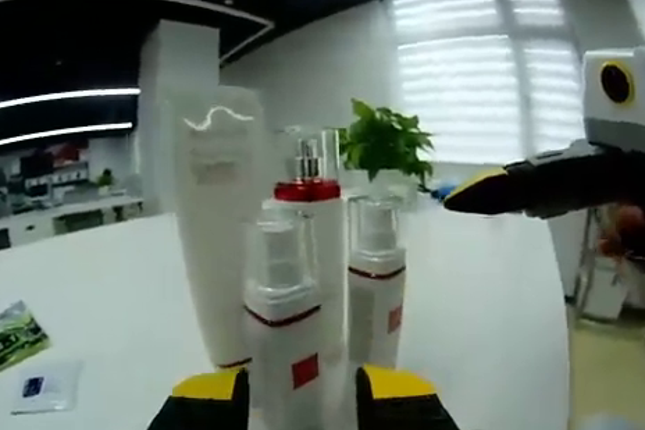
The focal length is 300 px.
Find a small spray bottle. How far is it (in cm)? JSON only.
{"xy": [377, 272], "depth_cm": 16.1}
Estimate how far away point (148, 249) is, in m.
0.549
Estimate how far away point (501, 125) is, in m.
1.721
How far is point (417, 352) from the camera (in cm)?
21.1
